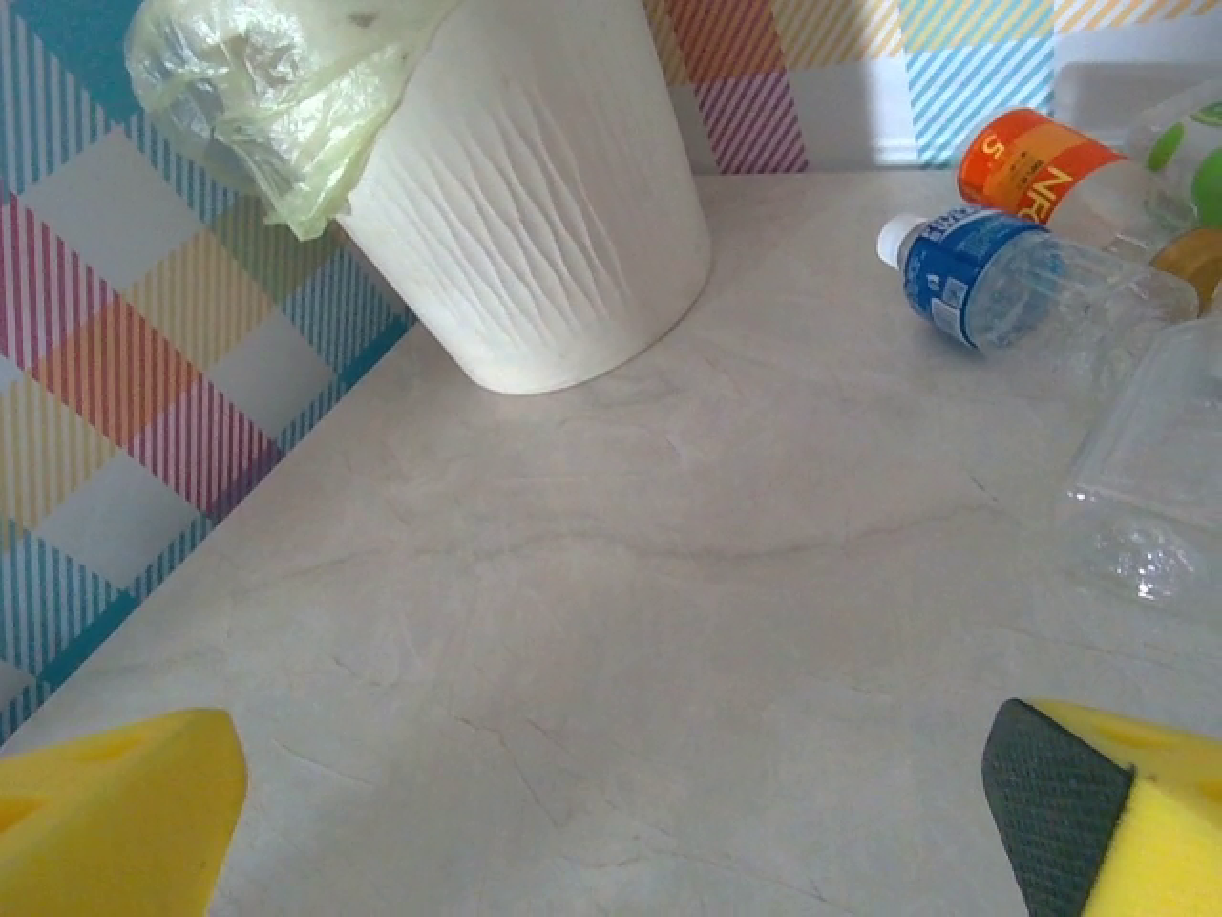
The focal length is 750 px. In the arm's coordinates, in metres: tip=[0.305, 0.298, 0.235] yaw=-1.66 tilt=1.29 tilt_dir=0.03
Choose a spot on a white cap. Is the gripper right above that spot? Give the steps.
White cap: pixel (905, 224)
Going straight down, the gripper lands: below the picture
Error right in the picture ≈ 0.115 m
Error up in the picture ≈ 0.353 m
Picture right, in the arm's axes = (cos(yaw), sin(yaw)) = (cos(-1.66), sin(-1.66)) = (-0.089, -0.996)
Picture up, in the arm's axes = (-sin(yaw), cos(yaw)) = (0.996, -0.089)
Move = error right * picture right + error up * picture up = 0.115 * (-0.089, -0.996) + 0.353 * (0.996, -0.089) = (0.341, -0.146) m
Goal = tip + move = (0.305, 0.298) + (0.341, -0.146) = (0.646, 0.152) m
Distance to move = sqrt(0.341^2 + (-0.146)^2) = 0.371 m
Lined up (within 0.02 m)? 0.371 >= 0.02, so no
